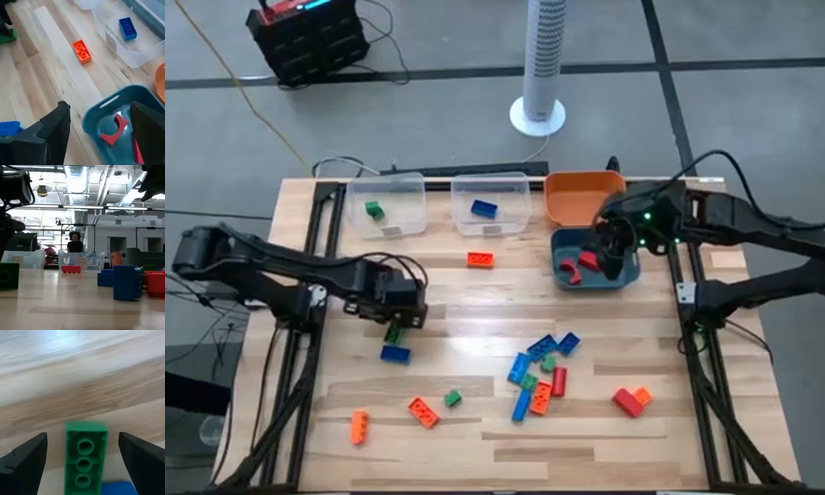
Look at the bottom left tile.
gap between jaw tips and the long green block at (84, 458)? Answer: 1.7 cm
